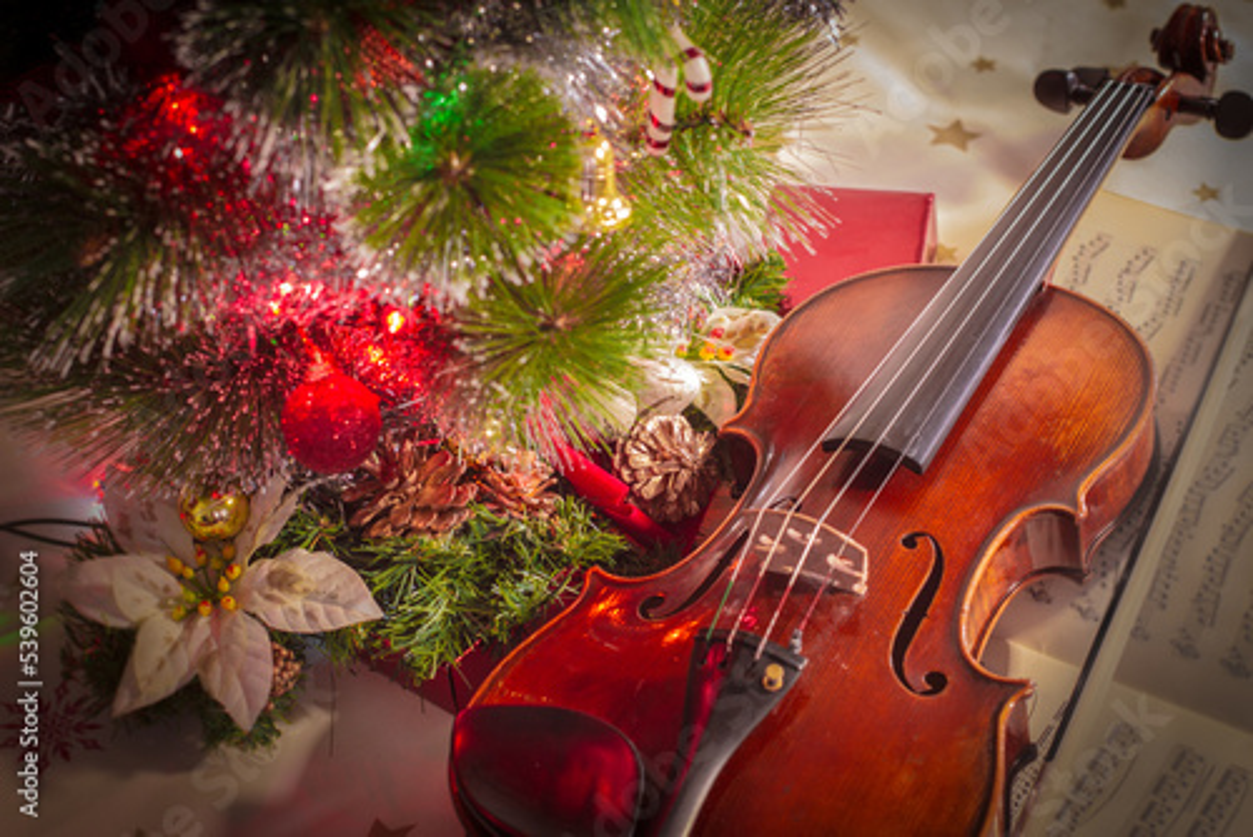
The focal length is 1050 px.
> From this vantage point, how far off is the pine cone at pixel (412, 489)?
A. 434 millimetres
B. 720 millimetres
A
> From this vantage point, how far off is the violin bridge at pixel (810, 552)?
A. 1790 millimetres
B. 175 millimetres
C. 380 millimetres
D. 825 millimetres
C
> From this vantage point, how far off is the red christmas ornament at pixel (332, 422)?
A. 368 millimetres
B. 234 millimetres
A
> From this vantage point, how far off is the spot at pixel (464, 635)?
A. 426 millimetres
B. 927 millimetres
A
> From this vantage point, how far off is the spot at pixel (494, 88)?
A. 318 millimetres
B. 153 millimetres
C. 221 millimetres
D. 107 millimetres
A
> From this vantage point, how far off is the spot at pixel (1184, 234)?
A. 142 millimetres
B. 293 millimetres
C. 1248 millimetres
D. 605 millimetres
D
